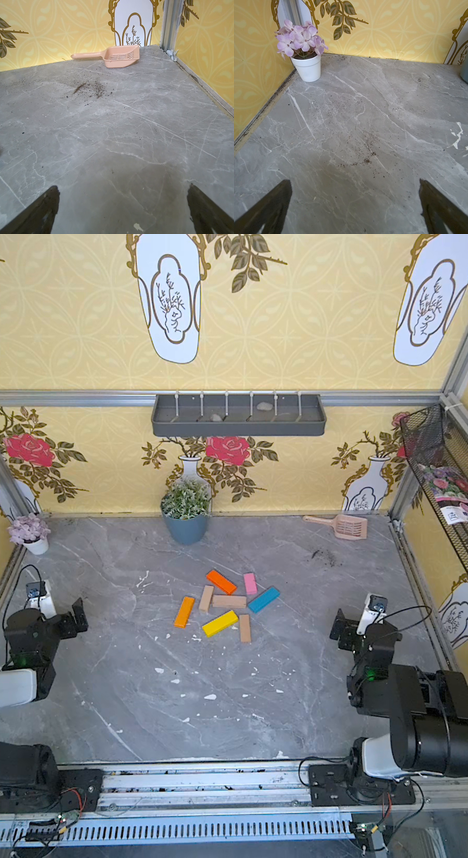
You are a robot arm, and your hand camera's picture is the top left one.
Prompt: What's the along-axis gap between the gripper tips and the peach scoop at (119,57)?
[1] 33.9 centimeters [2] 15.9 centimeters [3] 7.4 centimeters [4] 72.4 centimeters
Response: 1

